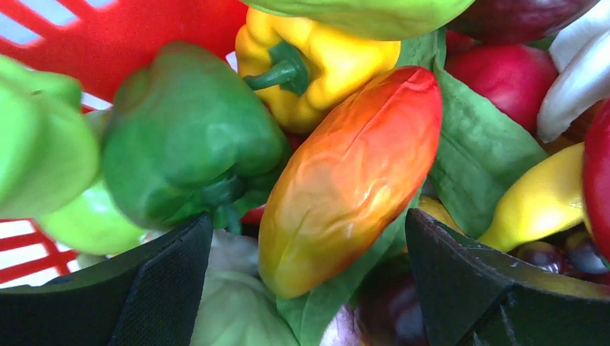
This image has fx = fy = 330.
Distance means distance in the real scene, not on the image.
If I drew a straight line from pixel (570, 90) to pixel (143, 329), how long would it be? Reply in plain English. Just about 21.8 cm.
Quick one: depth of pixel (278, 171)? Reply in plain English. Approximately 14.5 cm.
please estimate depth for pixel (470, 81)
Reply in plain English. Looks like 20.6 cm.
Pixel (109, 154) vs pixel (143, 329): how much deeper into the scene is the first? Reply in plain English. It's 4.7 cm deeper.
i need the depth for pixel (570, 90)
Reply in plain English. Pixel (570, 90) sits about 17.2 cm away.
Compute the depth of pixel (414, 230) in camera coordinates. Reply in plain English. It's about 13.4 cm away.
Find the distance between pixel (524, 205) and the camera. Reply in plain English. Somewhere near 16.5 cm.
